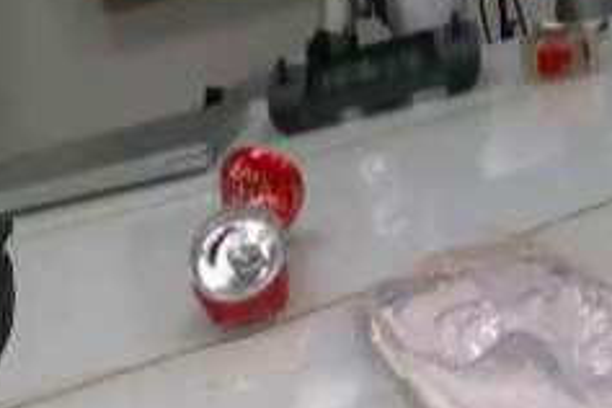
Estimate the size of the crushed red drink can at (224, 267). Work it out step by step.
True span ≈ 5.2 cm
Opposite edges: (191, 270), (284, 263)
Apparent span = √((284 - 191)² + (270 - 263)²) = 93 px
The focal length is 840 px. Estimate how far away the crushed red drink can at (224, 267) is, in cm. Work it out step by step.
Distance from the camera = focal length · true span / apparent span = 840 · 5.2 / 93 = 47.0 cm
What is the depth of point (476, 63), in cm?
76.5
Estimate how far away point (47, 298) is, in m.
0.578
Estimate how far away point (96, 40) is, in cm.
269.1
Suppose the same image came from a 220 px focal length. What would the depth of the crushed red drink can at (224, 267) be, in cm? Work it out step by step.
Distance from the camera = focal length · true span / apparent span = 220 · 5.2 / 93 = 12.3 cm
